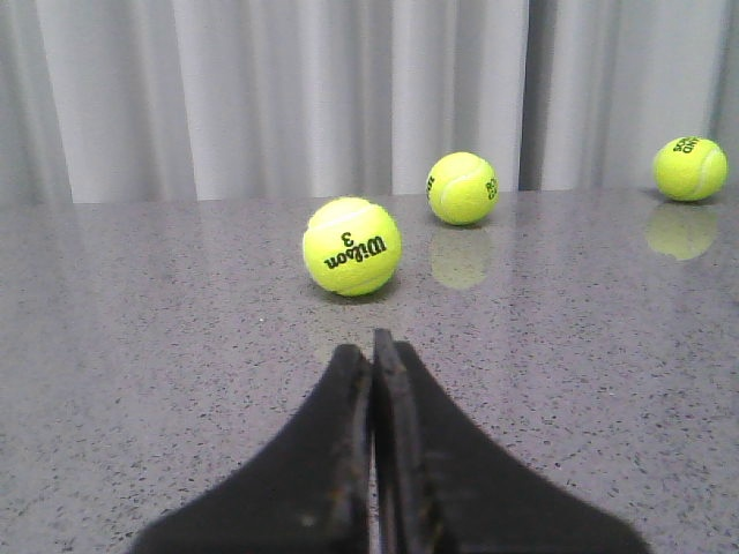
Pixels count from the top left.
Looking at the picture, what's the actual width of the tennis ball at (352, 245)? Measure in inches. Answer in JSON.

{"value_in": 2.6}

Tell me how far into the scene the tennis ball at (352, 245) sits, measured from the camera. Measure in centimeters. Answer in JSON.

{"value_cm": 36.4}

